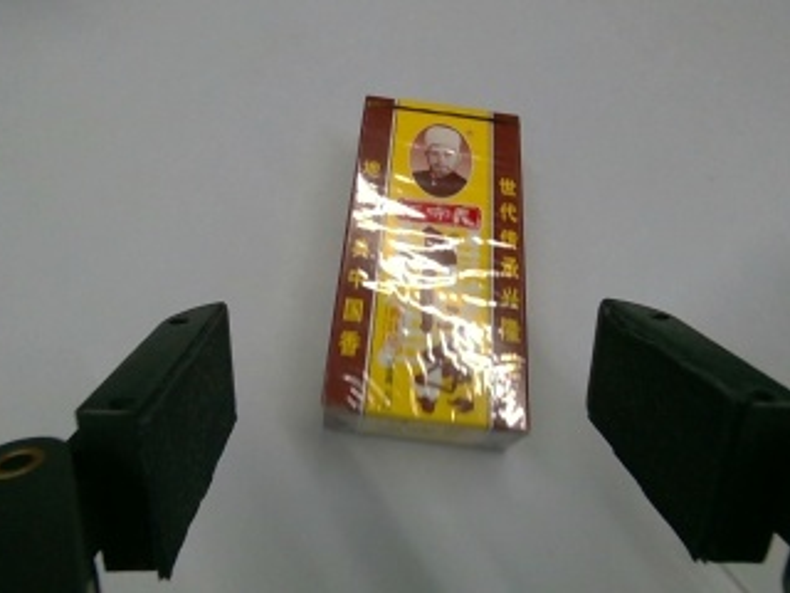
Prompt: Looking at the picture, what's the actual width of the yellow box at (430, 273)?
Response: 5.8 cm, roughly.

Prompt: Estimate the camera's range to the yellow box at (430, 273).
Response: It's roughly 16.7 cm from the lens.

